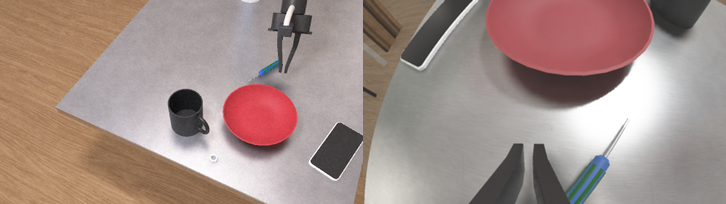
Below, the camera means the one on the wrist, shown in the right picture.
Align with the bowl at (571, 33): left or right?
Right, judging by the image.
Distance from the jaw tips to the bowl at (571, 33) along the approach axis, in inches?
4.0 in ahead.
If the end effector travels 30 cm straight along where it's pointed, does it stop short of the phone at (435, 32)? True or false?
false
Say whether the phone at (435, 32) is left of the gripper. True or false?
true
